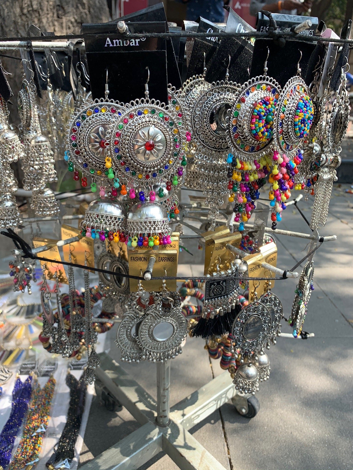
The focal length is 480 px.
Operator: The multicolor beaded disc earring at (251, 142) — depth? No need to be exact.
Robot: 33 centimetres.
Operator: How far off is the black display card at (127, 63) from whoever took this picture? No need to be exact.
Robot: 30 centimetres.
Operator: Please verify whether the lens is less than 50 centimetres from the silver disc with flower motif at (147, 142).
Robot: Yes.
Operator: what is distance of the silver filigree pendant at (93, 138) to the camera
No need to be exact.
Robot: 32 centimetres.
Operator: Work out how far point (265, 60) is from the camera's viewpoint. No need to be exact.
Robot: 32 centimetres.
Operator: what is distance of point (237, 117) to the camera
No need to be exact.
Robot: 32 centimetres.
